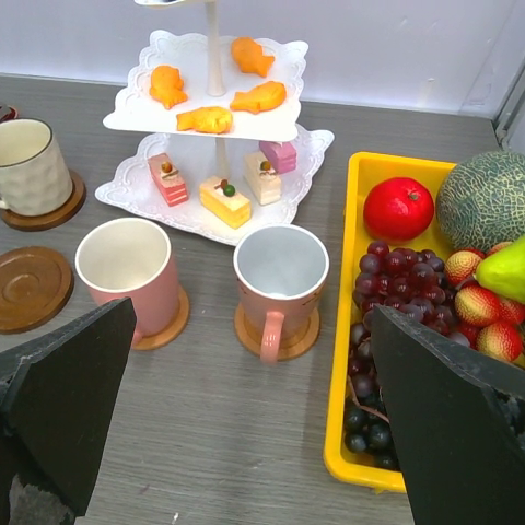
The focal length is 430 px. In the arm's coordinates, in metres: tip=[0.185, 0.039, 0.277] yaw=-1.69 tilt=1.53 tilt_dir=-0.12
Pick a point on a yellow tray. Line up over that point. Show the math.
Yellow tray: at (369, 168)
Going straight down, the gripper lands at: (260, 475)
Gap right in the image ≈ 0.134 m
Gap up in the image ≈ 0.337 m
Image right, in the arm's axes = (cos(yaw), sin(yaw)) = (cos(-1.69), sin(-1.69)) = (-0.119, -0.993)
Image up, in the arm's axes = (-sin(yaw), cos(yaw)) = (0.993, -0.119)
Move = gap right × image right + gap up × image up = 0.134 × (-0.119, -0.993) + 0.337 × (0.993, -0.119) = (0.319, -0.173) m
New position = tip + move = (0.185, 0.039) + (0.319, -0.173) = (0.504, -0.134) m
Length of the move = √(0.319² + (-0.173)²) = 0.363 m
Lined up before moving (within 0.02 m)? 0.363 ≥ 0.02, so no
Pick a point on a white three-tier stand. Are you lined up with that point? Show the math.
White three-tier stand: at (210, 76)
Going straight down, the gripper lands at: (260, 475)
Gap right in the image ≈ -0.052 m
Gap up in the image ≈ 0.361 m
Image right, in the arm's axes = (cos(yaw), sin(yaw)) = (cos(-1.69), sin(-1.69)) = (-0.119, -0.993)
Image up, in the arm's axes = (-sin(yaw), cos(yaw)) = (0.993, -0.119)
Move = gap right × image right + gap up × image up = -0.052 × (-0.119, -0.993) + 0.361 × (0.993, -0.119) = (0.365, 0.009) m
New position = tip + move = (0.185, 0.039) + (0.365, 0.009) = (0.550, 0.048) m
Length of the move = √(0.365² + 0.009²) = 0.365 m
Lined up (within 0.02 m)? 0.365 ≥ 0.02, so no
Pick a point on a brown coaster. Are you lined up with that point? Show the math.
Brown coaster: at (23, 287)
Going straight down, the gripper lands at: (260, 475)
Gap right in the image ≈ -0.262 m
Gap up in the image ≈ 0.185 m
Image right, in the arm's axes = (cos(yaw), sin(yaw)) = (cos(-1.69), sin(-1.69)) = (-0.119, -0.993)
Image up, in the arm's axes = (-sin(yaw), cos(yaw)) = (0.993, -0.119)
Move = gap right × image right + gap up × image up = -0.262 × (-0.119, -0.993) + 0.185 × (0.993, -0.119) = (0.215, 0.238) m
New position = tip + move = (0.185, 0.039) + (0.215, 0.238) = (0.400, 0.277) m
Length of the move = √(0.215² + 0.238²) = 0.321 m
Lined up (within 0.02 m)? 0.321 ≥ 0.02, so no
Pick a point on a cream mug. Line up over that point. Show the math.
Cream mug: at (28, 196)
Going straight down, the gripper lands at: (260, 475)
Gap right in the image ≈ -0.270 m
Gap up in the image ≈ 0.284 m
Image right, in the arm's axes = (cos(yaw), sin(yaw)) = (cos(-1.69), sin(-1.69)) = (-0.119, -0.993)
Image up, in the arm's axes = (-sin(yaw), cos(yaw)) = (0.993, -0.119)
Move = gap right × image right + gap up × image up = -0.270 × (-0.119, -0.993) + 0.284 × (0.993, -0.119) = (0.314, 0.234) m
New position = tip + move = (0.185, 0.039) + (0.314, 0.234) = (0.499, 0.273) m
Length of the move = √(0.314² + 0.234²) = 0.392 m
Lined up before moving (within 0.02 m)? 0.392 ≥ 0.02, so no
